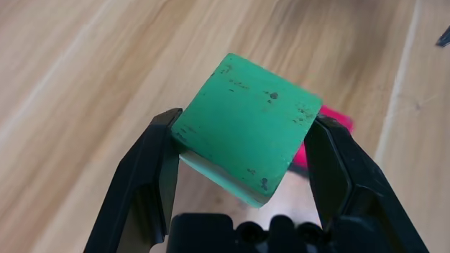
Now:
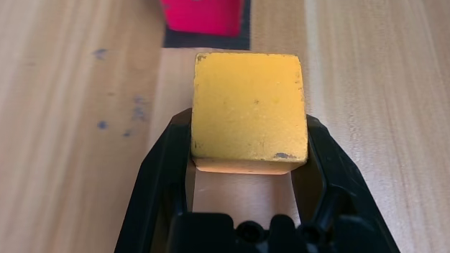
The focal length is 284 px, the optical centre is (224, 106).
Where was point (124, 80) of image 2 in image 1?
hidden
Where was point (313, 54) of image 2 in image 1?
hidden
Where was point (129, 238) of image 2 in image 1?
on the gripper
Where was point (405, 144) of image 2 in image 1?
out of view
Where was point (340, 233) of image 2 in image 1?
on the gripper
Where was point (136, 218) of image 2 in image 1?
on the gripper
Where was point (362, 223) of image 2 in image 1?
on the gripper
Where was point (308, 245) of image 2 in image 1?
on the gripper
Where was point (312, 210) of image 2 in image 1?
on the gripper
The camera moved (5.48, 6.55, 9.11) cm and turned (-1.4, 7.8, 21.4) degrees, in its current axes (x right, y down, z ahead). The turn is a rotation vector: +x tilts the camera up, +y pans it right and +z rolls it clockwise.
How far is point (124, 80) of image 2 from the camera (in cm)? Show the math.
Same point in image 1: hidden, so can't triangulate
Estimated depth ≈ 15.4 cm
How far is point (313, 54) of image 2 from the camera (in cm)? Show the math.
Same point in image 1: hidden, so can't triangulate
Estimated depth ≈ 15.6 cm
